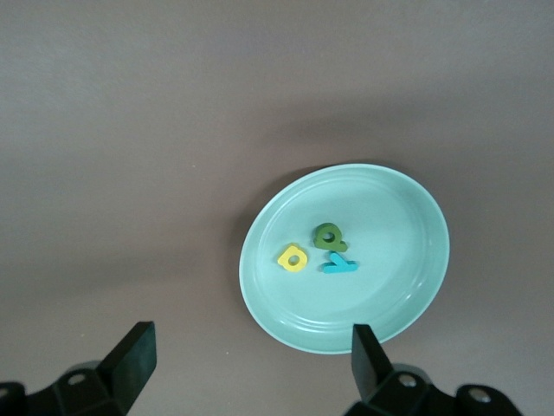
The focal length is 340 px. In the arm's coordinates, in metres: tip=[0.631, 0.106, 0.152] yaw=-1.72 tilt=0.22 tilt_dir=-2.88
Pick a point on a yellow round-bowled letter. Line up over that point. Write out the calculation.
Yellow round-bowled letter: pixel (293, 258)
Spot straight below the gripper: (251, 232)
Error right in the picture: about 0.040 m
Error up in the picture: about -0.037 m
Picture right, in the arm's axes = (cos(yaw), sin(yaw)) = (cos(-1.72), sin(-1.72)) = (-0.149, -0.989)
Picture up, in the arm's axes = (-sin(yaw), cos(yaw)) = (0.989, -0.149)
Move = error right * picture right + error up * picture up = 0.040 * (-0.149, -0.989) + (-0.037) * (0.989, -0.149) = (-0.043, -0.034) m
Goal = tip + move = (0.631, 0.106) + (-0.043, -0.034) = (0.588, 0.072) m
Length of the move = sqrt((-0.043)^2 + (-0.034)^2) = 0.055 m
Lined up already (within 0.02 m)? 0.055 >= 0.02, so no
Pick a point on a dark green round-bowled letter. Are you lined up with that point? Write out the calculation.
Dark green round-bowled letter: pixel (329, 236)
Spot straight below the gripper: (251, 232)
Error right in the picture: about 0.074 m
Error up in the picture: about -0.016 m
Picture right, in the arm's axes = (cos(yaw), sin(yaw)) = (cos(-1.72), sin(-1.72)) = (-0.149, -0.989)
Picture up, in the arm's axes = (-sin(yaw), cos(yaw)) = (0.989, -0.149)
Move = error right * picture right + error up * picture up = 0.074 * (-0.149, -0.989) + (-0.016) * (0.989, -0.149) = (-0.027, -0.071) m
Goal = tip + move = (0.631, 0.106) + (-0.027, -0.071) = (0.604, 0.035) m
Length of the move = sqrt((-0.027)^2 + (-0.071)^2) = 0.076 m
Lined up (within 0.02 m)? 0.076 >= 0.02, so no
